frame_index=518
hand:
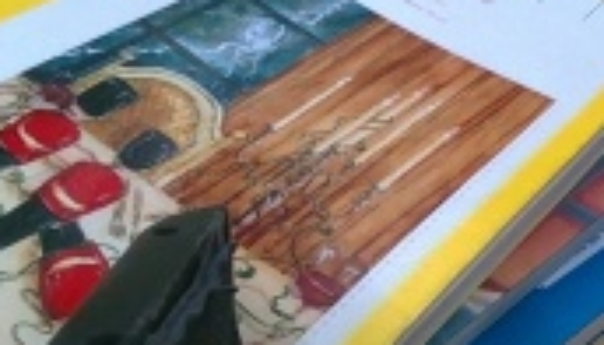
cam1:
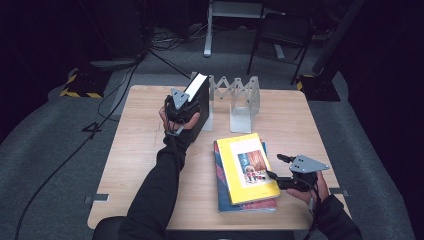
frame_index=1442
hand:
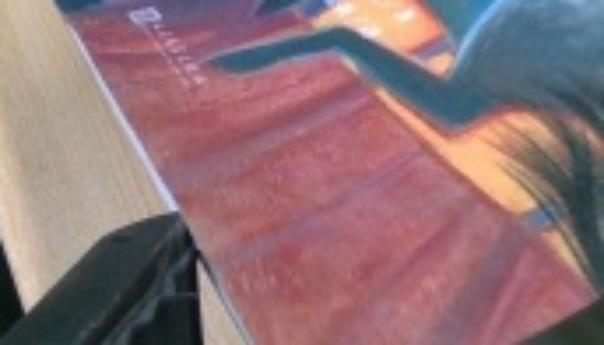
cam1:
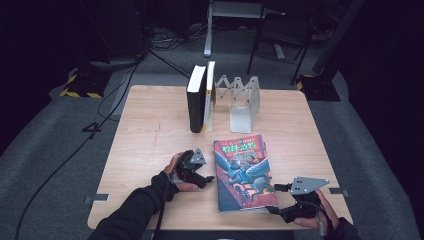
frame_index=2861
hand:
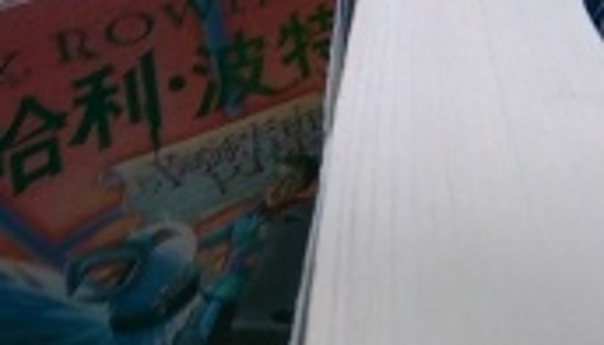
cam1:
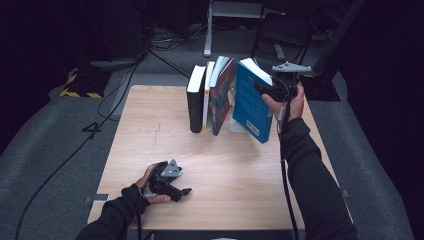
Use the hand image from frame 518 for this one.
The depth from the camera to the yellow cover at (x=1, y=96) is 14.7 cm.
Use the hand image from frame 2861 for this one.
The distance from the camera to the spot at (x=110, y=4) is 19.1 cm.
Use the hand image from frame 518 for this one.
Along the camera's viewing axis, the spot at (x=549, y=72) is 16.2 cm out.
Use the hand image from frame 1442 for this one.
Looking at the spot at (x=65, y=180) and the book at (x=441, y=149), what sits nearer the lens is the book at (x=441, y=149).
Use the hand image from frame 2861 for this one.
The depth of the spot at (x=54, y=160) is 20.4 cm.
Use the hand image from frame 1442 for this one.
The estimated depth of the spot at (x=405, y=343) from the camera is 10.5 cm.
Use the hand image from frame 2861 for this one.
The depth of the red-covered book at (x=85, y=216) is 21.8 cm.
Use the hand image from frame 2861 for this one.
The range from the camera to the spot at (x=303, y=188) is 26.4 cm.
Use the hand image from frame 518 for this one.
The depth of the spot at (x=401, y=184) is 13.7 cm.
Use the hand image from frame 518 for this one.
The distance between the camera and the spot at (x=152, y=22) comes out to 16.7 cm.
